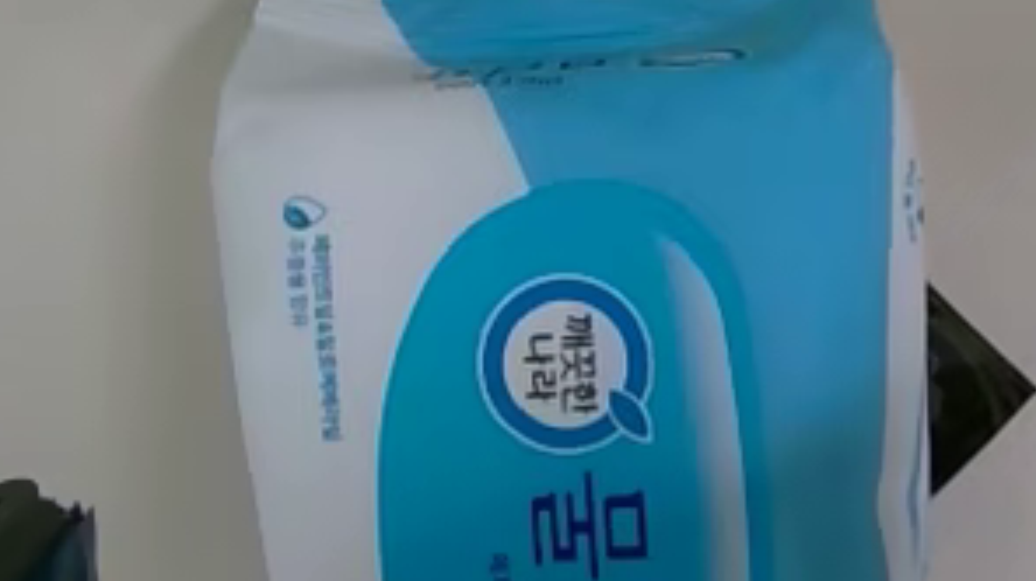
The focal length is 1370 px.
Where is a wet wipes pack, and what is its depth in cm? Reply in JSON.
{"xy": [575, 225], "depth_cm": 14.9}
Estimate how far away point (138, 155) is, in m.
0.20
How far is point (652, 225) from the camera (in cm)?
14.7
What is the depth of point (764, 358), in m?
0.15
